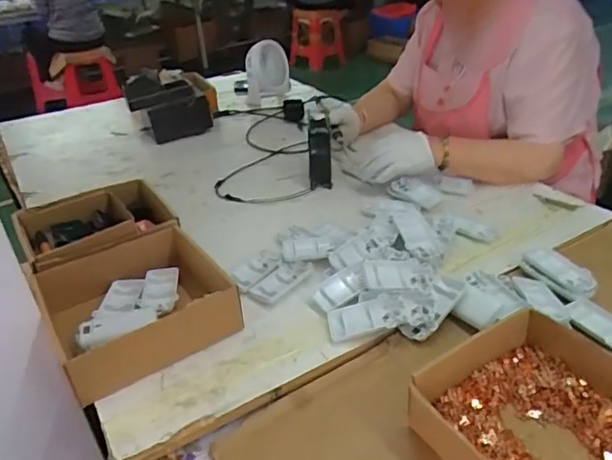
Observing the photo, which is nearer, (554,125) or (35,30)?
(554,125)

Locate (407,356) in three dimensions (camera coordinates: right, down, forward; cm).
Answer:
(11.8, 14.8, 61.0)

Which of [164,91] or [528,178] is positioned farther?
[164,91]

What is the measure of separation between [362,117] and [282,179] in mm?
303

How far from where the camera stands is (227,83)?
1438mm

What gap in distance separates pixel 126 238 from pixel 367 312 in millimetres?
340

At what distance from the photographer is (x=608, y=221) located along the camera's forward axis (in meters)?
0.810

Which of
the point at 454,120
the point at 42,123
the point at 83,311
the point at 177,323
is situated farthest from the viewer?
the point at 42,123

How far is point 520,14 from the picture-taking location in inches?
39.68

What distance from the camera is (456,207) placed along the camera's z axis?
0.863m

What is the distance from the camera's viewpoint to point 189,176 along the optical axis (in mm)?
982

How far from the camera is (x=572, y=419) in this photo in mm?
513

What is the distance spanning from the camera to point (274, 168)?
1.032 meters

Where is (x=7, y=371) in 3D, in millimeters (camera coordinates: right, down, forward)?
(-339, 161, 596)

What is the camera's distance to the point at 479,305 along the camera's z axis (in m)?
0.624

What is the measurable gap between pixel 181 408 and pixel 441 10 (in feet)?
2.924

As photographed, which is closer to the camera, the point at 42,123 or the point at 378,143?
the point at 378,143

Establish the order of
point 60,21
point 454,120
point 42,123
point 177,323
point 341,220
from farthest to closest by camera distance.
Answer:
point 60,21 → point 42,123 → point 454,120 → point 341,220 → point 177,323

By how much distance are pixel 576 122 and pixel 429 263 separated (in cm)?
49.2

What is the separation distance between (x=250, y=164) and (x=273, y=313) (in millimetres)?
435

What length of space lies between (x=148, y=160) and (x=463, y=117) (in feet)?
2.078

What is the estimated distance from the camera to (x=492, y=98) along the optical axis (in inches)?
38.57

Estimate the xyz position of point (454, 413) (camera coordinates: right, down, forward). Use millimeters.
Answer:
(146, 180, 514)
